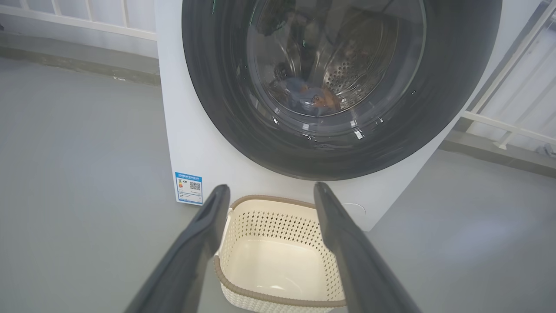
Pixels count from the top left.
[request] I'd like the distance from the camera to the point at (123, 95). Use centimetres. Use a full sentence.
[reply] The distance from the camera to the point at (123, 95) is 100.1 centimetres.
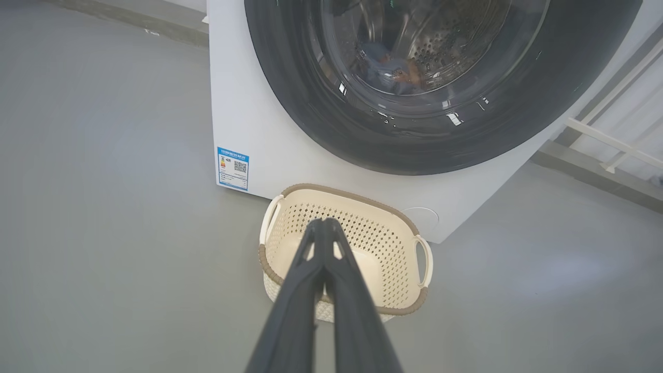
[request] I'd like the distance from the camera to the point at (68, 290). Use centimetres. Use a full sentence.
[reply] The distance from the camera to the point at (68, 290) is 38.5 centimetres.
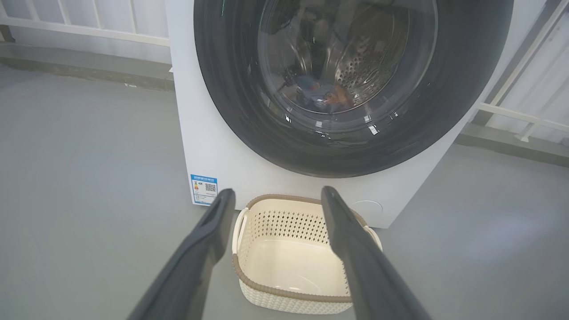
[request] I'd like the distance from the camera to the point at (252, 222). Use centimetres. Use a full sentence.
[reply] The distance from the camera to the point at (252, 222) is 52.2 centimetres.
